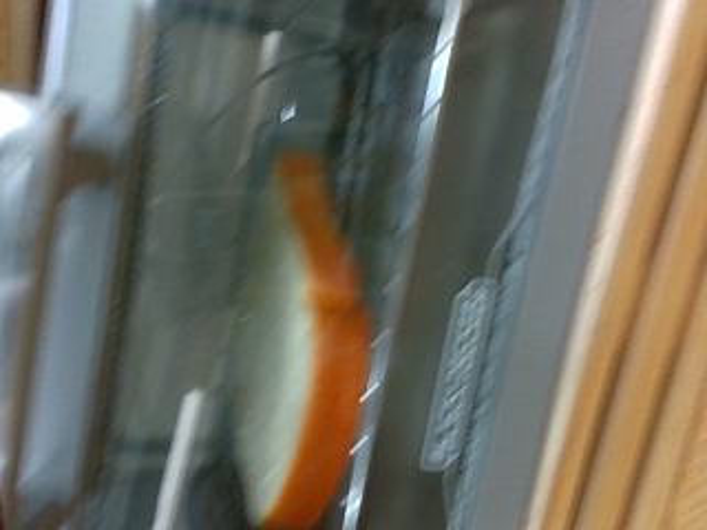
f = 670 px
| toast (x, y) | (x=310, y=365) |
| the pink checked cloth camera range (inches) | No pink checked cloth visible. |
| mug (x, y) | Mug not visible. |
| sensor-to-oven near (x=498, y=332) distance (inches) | 10 |
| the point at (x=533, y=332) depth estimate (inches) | 9 |
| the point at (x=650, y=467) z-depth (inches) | 10 |
